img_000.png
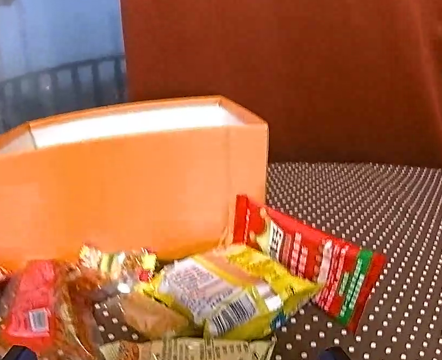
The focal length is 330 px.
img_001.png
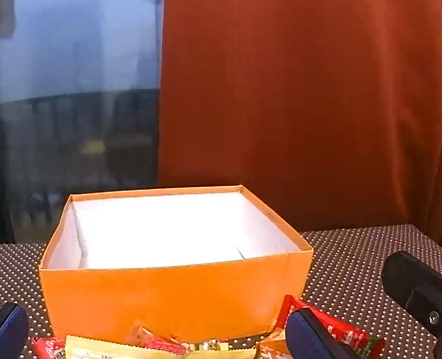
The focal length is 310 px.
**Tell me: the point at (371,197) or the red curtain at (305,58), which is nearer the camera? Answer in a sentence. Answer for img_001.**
Out of the point at (371,197) and the red curtain at (305,58), closest to the camera is the red curtain at (305,58).

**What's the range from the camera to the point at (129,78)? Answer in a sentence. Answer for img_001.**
The range from the camera to the point at (129,78) is 23.5 inches.

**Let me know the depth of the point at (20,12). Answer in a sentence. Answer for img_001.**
From the look of it, the point at (20,12) is 19.6 inches from the camera.

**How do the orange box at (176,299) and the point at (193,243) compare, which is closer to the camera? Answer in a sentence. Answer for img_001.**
Comparing the orange box at (176,299) with the point at (193,243), the nearer to the camera is the orange box at (176,299).

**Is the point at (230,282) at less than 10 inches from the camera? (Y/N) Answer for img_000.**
Y.

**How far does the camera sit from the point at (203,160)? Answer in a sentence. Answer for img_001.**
In camera coordinates, the point at (203,160) has a depth of 20.3 inches.

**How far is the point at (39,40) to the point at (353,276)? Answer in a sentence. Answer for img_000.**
distance from the point at (39,40) to the point at (353,276) is roughly 27.5 inches

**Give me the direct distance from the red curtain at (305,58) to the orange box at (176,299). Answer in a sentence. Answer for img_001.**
Taking depth into account, the red curtain at (305,58) and the orange box at (176,299) are 17.1 inches apart.

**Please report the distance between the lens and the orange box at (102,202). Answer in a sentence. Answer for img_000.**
The distance from the camera to the orange box at (102,202) is 10.4 inches.

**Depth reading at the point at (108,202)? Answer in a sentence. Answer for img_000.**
The point at (108,202) appears at a camera distance of 10.5 inches.

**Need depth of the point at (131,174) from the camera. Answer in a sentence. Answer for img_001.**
The estimated depth of the point at (131,174) from the camera is 25.8 inches.

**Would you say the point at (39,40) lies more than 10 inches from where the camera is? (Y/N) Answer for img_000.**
Y.

